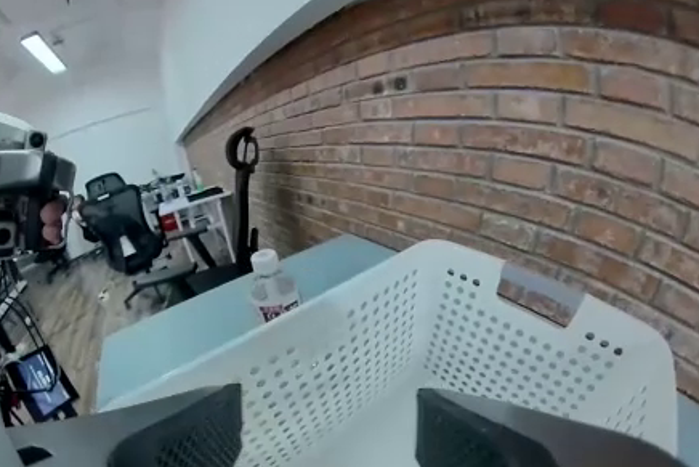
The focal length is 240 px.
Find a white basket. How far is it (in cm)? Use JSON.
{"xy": [331, 377], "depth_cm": 23.0}
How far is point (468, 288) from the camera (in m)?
0.24
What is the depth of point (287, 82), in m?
0.80
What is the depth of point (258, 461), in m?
0.21
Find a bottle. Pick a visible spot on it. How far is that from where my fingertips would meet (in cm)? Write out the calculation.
Where the fingertips would meet: at (308, 383), depth ~ 10.7 cm
Bottle: at (273, 292), depth ~ 27.5 cm
Ahead = object depth - fingertip depth = 27.5 - 10.7 = 16.8 cm
Right of the fingertips ~ -5.2 cm
Down from the fingertips ~ -2.7 cm
Total distance = sqrt(ahead**2 + right**2 + down**2) = sqrt(16.8**2 + (-5.2)**2 + (-2.7)**2) = 17.8 cm
